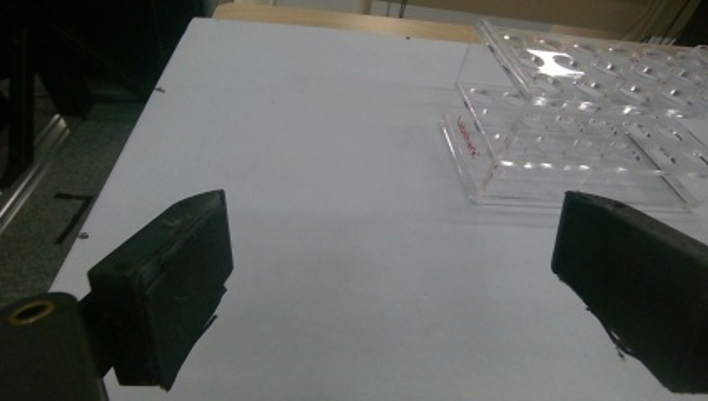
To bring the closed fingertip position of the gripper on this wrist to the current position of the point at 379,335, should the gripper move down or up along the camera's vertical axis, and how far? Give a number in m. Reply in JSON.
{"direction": "down", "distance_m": 0.054}

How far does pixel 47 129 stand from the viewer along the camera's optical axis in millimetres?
1096

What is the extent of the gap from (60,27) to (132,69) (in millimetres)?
207

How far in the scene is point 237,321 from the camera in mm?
146

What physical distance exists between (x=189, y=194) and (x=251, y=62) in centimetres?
14.6

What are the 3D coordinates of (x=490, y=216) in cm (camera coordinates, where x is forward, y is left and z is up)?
(20.6, -7.8, -0.9)

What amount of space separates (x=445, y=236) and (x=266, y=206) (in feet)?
0.312

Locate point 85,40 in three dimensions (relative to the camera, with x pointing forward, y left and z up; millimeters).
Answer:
(1093, 815, 486)

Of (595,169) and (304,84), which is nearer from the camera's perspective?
(595,169)

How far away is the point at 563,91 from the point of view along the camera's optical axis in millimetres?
172

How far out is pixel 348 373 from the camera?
13.8cm

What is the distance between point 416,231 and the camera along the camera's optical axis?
19.1 cm

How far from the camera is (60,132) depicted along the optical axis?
112.4 centimetres

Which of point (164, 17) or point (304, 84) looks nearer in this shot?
point (304, 84)

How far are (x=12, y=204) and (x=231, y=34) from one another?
99.5 centimetres

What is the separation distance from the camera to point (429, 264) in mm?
178

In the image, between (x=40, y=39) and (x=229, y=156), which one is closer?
(x=229, y=156)

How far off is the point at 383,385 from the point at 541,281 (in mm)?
98

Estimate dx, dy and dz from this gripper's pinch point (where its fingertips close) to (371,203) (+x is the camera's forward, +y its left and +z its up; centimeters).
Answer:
(9.0, 0.0, 0.1)

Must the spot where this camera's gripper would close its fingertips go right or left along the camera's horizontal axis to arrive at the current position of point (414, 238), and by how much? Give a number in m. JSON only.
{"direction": "right", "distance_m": 0.022}

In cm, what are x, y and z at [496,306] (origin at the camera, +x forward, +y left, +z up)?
(16.7, -6.6, -4.9)

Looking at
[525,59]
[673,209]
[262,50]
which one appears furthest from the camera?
[262,50]

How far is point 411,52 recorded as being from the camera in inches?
13.24

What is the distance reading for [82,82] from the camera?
116.7cm

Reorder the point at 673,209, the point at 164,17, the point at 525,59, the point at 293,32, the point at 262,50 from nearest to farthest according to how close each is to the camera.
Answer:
1. the point at 525,59
2. the point at 673,209
3. the point at 262,50
4. the point at 293,32
5. the point at 164,17

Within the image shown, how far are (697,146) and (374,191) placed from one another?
0.180m

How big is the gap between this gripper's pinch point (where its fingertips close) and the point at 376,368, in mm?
70
